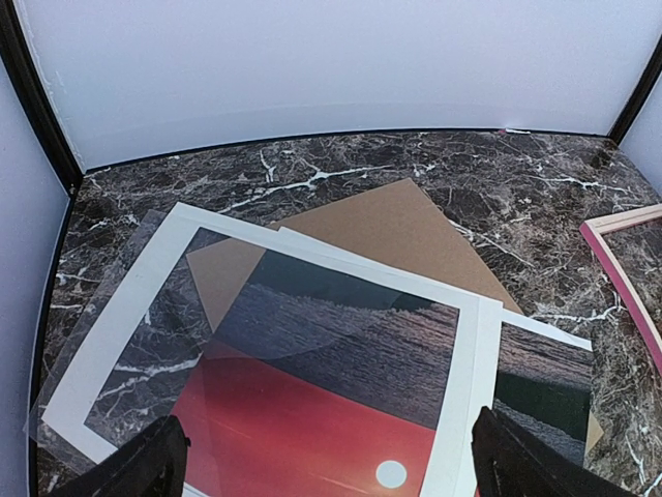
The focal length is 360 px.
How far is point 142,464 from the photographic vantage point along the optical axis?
0.220 ft

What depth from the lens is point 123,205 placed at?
0.42m

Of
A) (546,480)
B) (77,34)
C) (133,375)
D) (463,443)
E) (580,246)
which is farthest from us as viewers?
(580,246)

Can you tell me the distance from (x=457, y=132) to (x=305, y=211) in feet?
1.07

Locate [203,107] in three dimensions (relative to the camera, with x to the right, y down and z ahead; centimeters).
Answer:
(-17.1, -20.5, 46.4)

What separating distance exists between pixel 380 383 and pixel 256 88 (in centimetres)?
40.9

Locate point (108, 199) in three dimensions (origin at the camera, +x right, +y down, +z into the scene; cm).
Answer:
(-29.4, -6.9, 42.4)

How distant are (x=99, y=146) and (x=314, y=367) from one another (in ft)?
1.50

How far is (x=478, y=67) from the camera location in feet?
1.62

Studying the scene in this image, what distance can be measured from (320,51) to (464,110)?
0.29 meters

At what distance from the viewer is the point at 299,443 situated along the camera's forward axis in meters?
0.27

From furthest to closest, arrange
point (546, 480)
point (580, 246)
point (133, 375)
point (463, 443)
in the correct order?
point (580, 246) > point (133, 375) > point (463, 443) > point (546, 480)

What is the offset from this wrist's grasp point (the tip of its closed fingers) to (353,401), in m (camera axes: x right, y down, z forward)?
(0.025, 0.078, 0.199)

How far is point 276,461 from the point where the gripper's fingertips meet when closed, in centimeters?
20.8

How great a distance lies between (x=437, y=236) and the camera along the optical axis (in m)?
0.41

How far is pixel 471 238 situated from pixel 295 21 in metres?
0.36

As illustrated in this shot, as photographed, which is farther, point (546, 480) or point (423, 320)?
point (423, 320)

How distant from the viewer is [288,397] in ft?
0.96

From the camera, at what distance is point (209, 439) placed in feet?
0.86

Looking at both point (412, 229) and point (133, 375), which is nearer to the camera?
point (133, 375)

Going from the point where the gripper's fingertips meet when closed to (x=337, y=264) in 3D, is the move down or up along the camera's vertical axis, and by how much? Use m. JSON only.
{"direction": "up", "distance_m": 0.038}

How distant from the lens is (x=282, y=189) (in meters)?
0.45

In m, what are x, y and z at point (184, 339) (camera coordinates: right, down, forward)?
(-0.133, 0.086, 0.319)

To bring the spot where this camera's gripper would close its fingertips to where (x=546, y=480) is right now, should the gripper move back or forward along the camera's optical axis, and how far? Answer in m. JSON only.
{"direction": "back", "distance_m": 0.039}

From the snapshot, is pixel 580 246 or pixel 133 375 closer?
pixel 133 375

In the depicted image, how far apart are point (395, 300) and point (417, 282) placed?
35mm

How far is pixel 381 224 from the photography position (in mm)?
417
